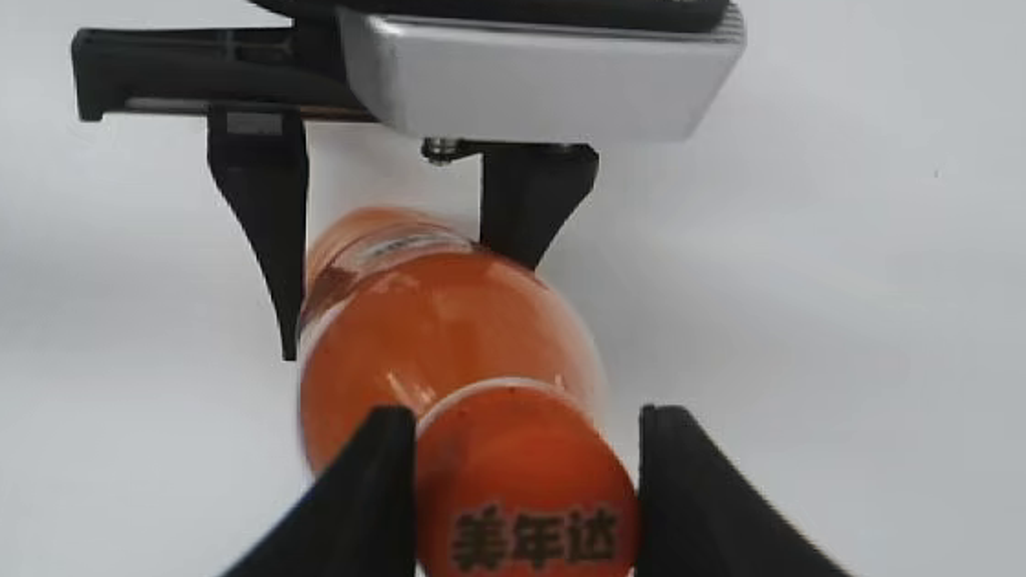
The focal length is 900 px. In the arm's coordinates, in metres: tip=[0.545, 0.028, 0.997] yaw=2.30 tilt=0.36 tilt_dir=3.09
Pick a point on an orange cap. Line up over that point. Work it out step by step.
Orange cap: pixel (526, 533)
Going straight down, the gripper lands at: (530, 478)
Gap right in the image ≈ -0.004 m
Gap up in the image ≈ -0.002 m
Image right, in the arm's axes = (cos(yaw), sin(yaw)) = (cos(2.30), sin(2.30)) = (-0.666, 0.746)
Image up, in the arm's axes = (-sin(yaw), cos(yaw)) = (-0.746, -0.666)
Move = gap right * image right + gap up * image up = -0.004 * (-0.666, 0.746) + (-0.002) * (-0.746, -0.666) = (0.004, -0.002) m
Goal = tip + move = (0.545, 0.028) + (0.004, -0.002) = (0.549, 0.026) m
Distance to move = sqrt(0.004^2 + (-0.002)^2) = 0.004 m
Lined up to begin with (within 0.02 m)? 0.004 < 0.02, so yes
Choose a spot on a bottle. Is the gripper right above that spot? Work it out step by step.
Bottle: pixel (429, 334)
Going straight down, the gripper lands at: (530, 478)
Gap right in the image ≈ -0.008 m
Gap up in the image ≈ 0.012 m
Image right, in the arm's axes = (cos(yaw), sin(yaw)) = (cos(2.30), sin(2.30)) = (-0.666, 0.746)
Image up, in the arm's axes = (-sin(yaw), cos(yaw)) = (-0.746, -0.666)
Move = gap right * image right + gap up * image up = -0.008 * (-0.666, 0.746) + 0.012 * (-0.746, -0.666) = (-0.004, -0.014) m
Goal = tip + move = (0.545, 0.028) + (-0.004, -0.014) = (0.541, 0.014) m
Distance to move = sqrt((-0.004)^2 + (-0.014)^2) = 0.015 m
Lined up (within 0.02 m)? 0.015 < 0.02, so yes
